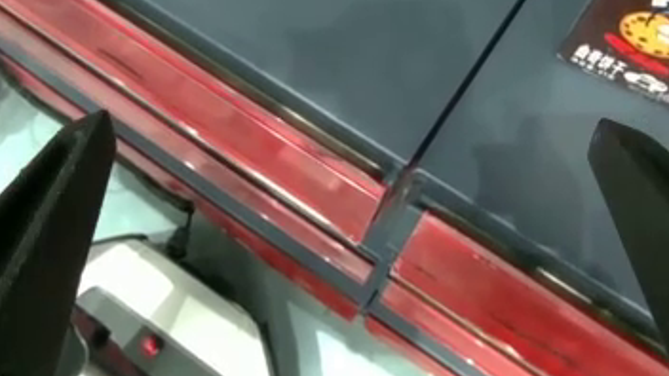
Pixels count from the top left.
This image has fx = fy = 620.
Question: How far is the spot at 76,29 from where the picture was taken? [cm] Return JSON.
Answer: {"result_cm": 26.5}

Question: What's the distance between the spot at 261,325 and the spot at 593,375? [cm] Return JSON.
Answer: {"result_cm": 76.2}

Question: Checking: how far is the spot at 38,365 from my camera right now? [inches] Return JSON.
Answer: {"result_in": 3.5}

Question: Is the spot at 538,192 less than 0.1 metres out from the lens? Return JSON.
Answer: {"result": false}

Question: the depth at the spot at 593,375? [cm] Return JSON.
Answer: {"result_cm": 22.4}

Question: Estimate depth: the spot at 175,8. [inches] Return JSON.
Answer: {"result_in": 9.4}

